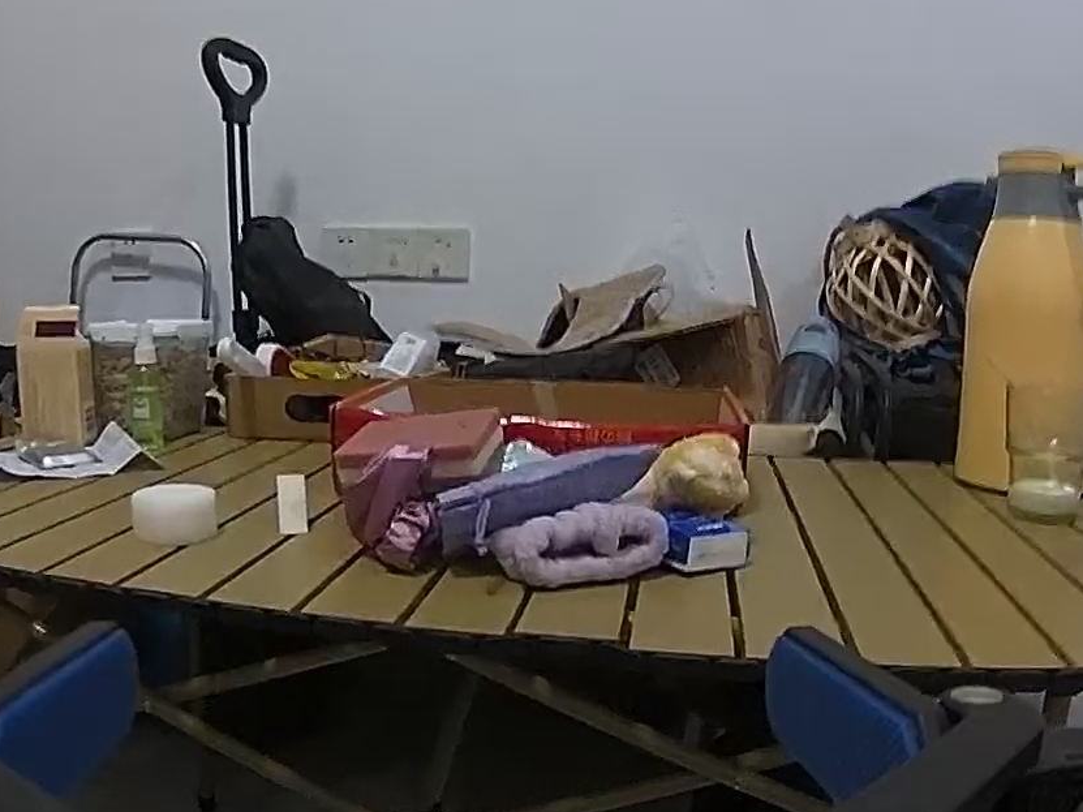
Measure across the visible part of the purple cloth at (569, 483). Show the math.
True span ≈ 14.0 cm
Opposite edges: (439, 529), (655, 454)
Span in pixels = √((655 - 439)² + (529 - 454)²) = 229 px
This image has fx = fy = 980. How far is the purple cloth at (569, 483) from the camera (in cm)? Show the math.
Distance = focal length × true span / span in pixels = 980 × 14.0 / 229 = 59.9 cm
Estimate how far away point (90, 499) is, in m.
0.746
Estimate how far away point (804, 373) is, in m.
1.084
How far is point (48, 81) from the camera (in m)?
1.682
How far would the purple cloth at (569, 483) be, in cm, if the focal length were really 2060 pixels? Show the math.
Distance = focal length × true span / span in pixels = 2060 × 14.0 / 229 = 125.9 cm
